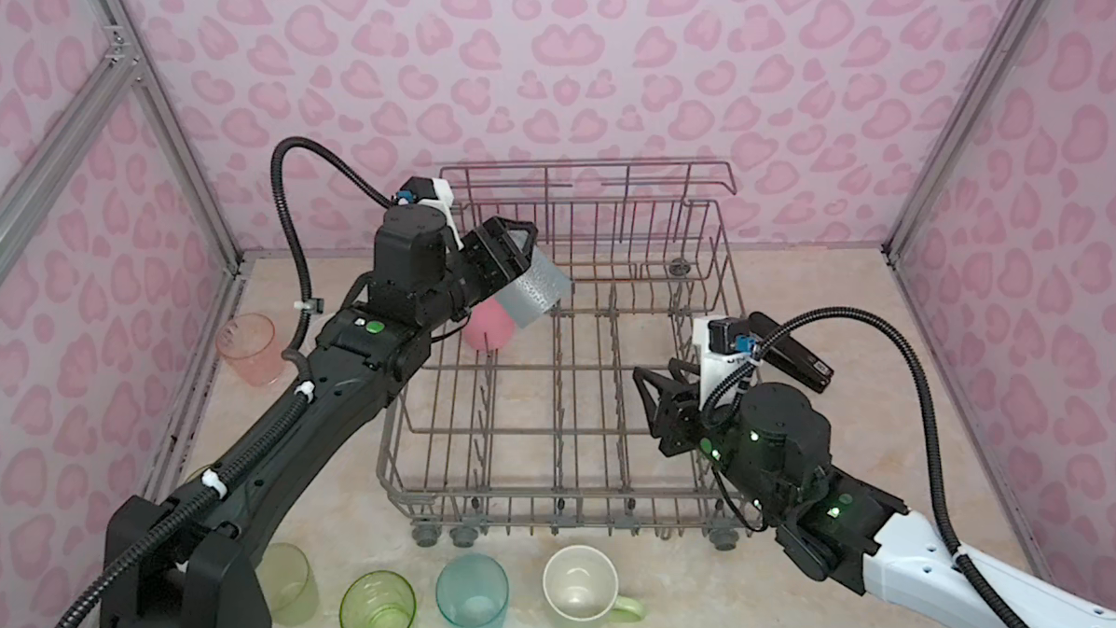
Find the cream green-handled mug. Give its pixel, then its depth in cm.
(581, 594), 84.4 cm
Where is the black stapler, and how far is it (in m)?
(801, 358), 1.037 m
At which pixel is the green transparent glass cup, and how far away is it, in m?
(378, 611), 0.842 m
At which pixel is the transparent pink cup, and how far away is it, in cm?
(264, 358), 103.0 cm
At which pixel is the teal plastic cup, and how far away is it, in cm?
(473, 593), 85.3 cm
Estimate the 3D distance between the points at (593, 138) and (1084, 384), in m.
0.73
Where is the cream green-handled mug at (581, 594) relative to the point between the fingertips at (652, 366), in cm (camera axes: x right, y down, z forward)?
-7.3, 28.2, 7.0
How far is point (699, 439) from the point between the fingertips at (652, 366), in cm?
11.9
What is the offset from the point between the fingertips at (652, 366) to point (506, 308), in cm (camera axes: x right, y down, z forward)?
-16.2, -6.4, 1.4
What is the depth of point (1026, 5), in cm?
90.4
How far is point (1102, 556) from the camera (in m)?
0.84
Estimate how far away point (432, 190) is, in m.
0.74
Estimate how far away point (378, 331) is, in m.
0.60
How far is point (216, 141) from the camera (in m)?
1.08
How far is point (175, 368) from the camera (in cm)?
110.7
